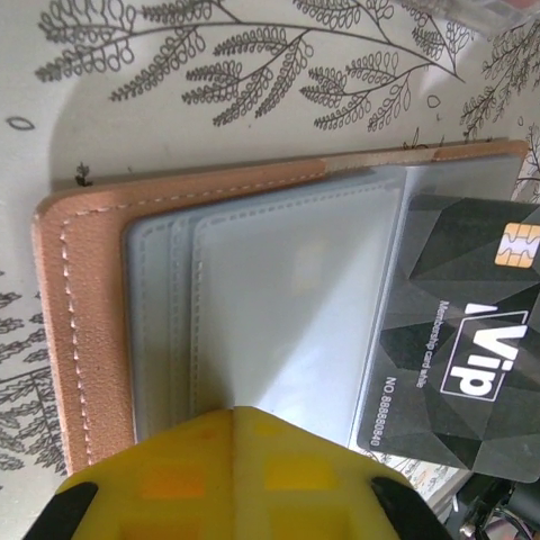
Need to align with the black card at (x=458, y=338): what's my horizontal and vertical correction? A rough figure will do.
58 millimetres right and 7 millimetres up should do it.
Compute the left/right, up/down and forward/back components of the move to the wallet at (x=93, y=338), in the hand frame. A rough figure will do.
Move 23 millimetres left, 31 millimetres up and 11 millimetres back.
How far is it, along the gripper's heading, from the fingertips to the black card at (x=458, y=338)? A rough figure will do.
25 millimetres or so.
